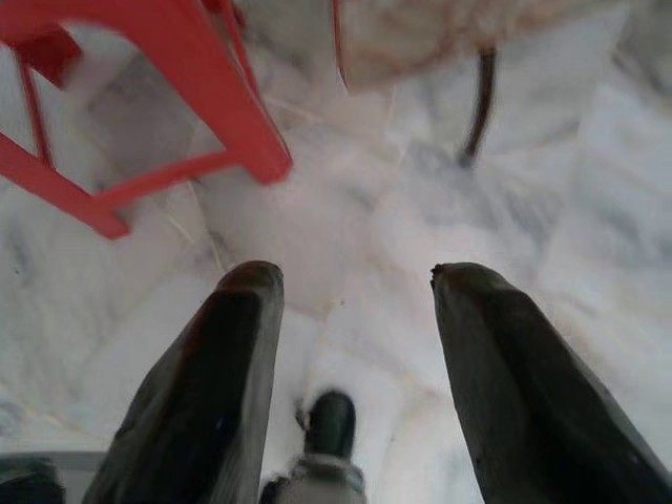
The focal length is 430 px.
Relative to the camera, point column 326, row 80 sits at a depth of seventy-three centimetres.
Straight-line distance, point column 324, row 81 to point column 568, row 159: forty-three centimetres.
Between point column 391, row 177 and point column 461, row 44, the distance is twenty-nine centimetres.
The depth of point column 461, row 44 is forty-two centimetres.
